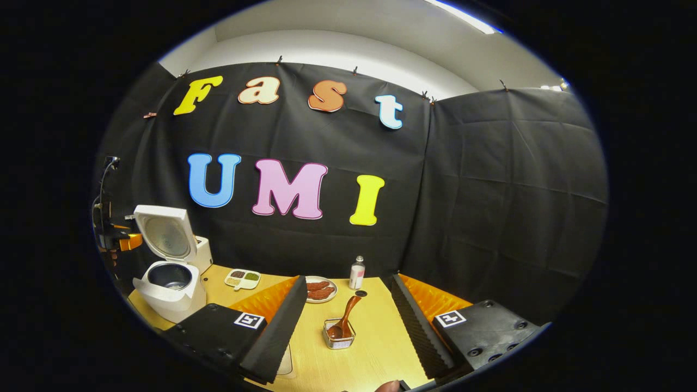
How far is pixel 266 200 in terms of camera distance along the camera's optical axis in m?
0.79

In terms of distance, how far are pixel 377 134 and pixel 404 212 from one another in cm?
55.5

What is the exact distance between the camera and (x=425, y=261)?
91.1 centimetres

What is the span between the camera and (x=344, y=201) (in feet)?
2.99

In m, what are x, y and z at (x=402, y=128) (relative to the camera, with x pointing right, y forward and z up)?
(0.340, 0.994, 0.519)

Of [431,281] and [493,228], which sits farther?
[431,281]

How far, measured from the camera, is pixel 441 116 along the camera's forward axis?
3.169 feet

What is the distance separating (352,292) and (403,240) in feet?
1.73

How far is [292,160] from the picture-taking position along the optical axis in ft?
2.66

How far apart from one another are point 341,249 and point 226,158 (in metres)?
0.83

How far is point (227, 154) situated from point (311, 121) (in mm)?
480

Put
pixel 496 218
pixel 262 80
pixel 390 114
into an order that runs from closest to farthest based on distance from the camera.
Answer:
pixel 496 218
pixel 262 80
pixel 390 114

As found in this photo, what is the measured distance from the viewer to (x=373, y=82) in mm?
915

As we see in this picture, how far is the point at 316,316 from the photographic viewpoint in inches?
18.96

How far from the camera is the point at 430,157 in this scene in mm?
1029

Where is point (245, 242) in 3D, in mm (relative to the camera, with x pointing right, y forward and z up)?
(-550, 776, -257)

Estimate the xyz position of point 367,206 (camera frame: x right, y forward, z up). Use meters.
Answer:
(0.101, 0.956, -0.043)

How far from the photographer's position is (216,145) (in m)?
0.66

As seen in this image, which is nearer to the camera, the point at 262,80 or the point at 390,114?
the point at 262,80

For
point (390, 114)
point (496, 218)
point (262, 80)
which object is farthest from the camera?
point (390, 114)

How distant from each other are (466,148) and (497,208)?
0.44m

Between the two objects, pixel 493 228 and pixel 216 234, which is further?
pixel 216 234

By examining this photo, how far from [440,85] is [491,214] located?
141.5 cm
